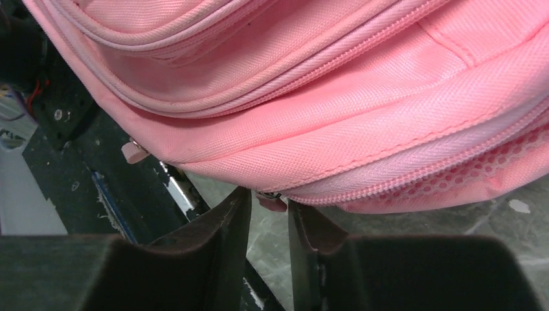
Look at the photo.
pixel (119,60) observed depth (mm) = 121
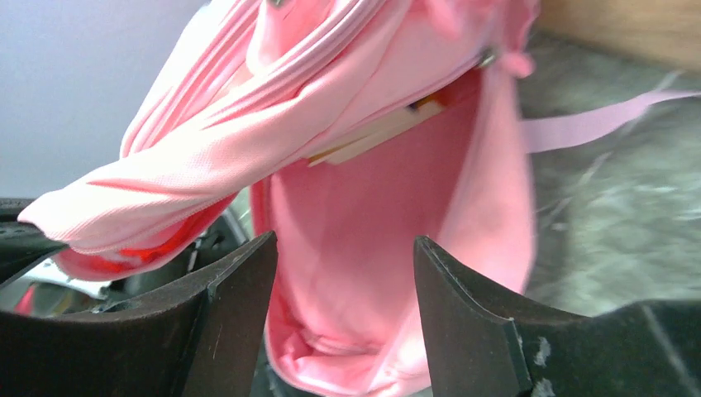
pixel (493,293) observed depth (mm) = 85
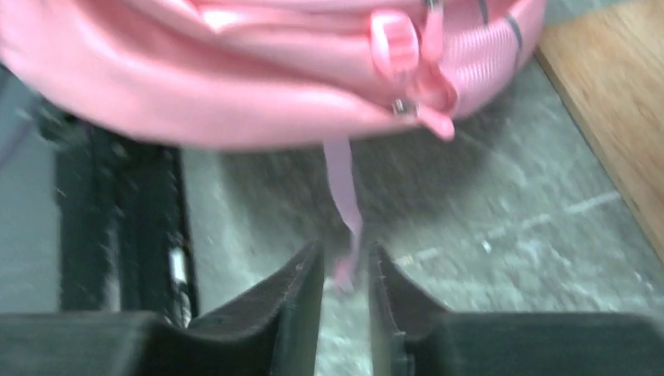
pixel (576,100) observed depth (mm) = 362
